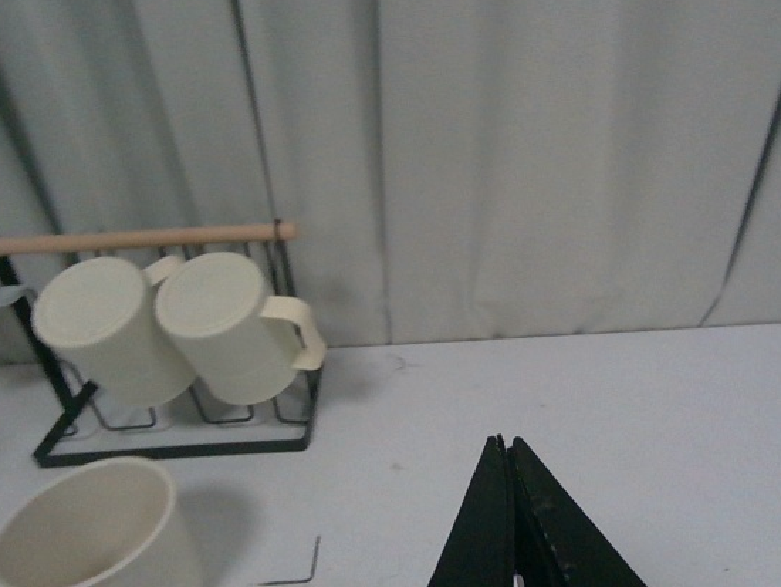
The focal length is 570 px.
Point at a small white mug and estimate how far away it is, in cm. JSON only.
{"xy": [93, 314], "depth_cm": 37.7}
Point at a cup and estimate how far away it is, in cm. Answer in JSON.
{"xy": [247, 338], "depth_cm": 38.7}
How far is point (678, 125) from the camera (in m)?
0.459
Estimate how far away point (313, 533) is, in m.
0.408
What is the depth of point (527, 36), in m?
0.416
